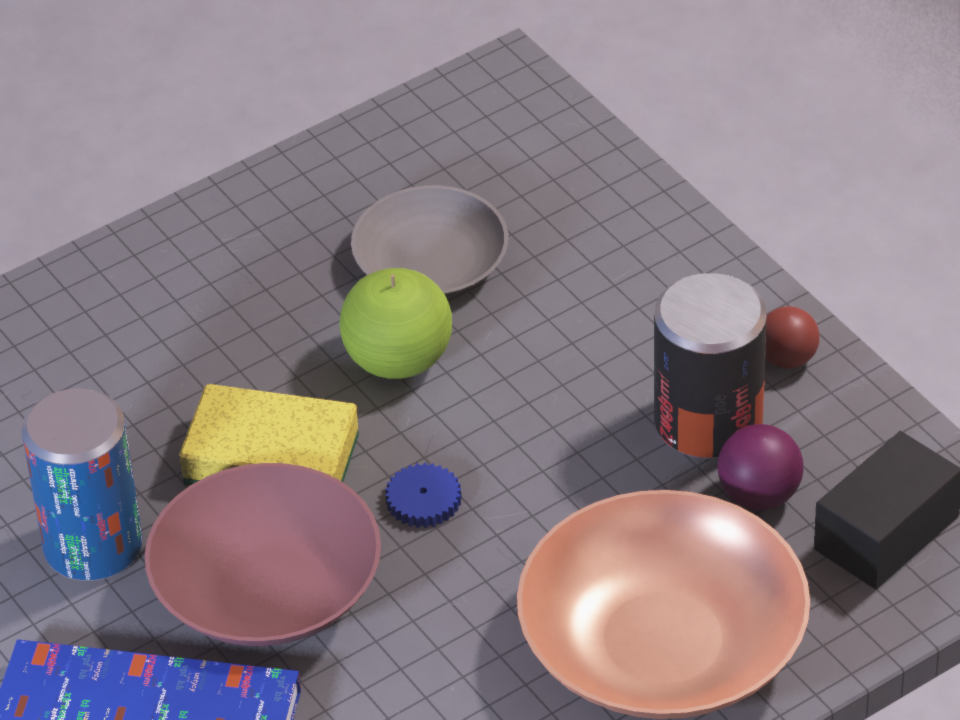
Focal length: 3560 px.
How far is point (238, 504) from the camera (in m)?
2.36
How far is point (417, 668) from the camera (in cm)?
228.1
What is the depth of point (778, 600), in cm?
228.3
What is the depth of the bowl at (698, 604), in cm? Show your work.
True size ≈ 18.5 cm
Edges: (518, 604), (809, 604)
Size in the image = 809 - 518 = 291 px
Depth = focal length · true size / size in the image = 3560 · 18.5 / 291 = 226.3 cm
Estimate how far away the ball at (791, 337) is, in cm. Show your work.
True size ≈ 4.1 cm
Edges: (791, 367), (793, 307)
Size in the image = √((793 - 791)² + (367 - 307)²) = 60 px
Depth = focal length · true size / size in the image = 3560 · 4.1 / 60 = 243.3 cm
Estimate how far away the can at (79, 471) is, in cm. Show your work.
True size ≈ 13.2 cm
Edges: (67, 389), (96, 579)
Size in the image = √((96 - 67)² + (579 - 389)²) = 192 px
Depth = focal length · true size / size in the image = 3560 · 13.2 / 192 = 244.8 cm
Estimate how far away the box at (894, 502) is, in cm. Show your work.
True size ≈ 9.9 cm
Edges: (831, 559), (944, 458)
Size in the image = √((944 - 831)² + (559 - 458)²) = 152 px
Depth = focal length · true size / size in the image = 3560 · 9.9 / 152 = 231.9 cm
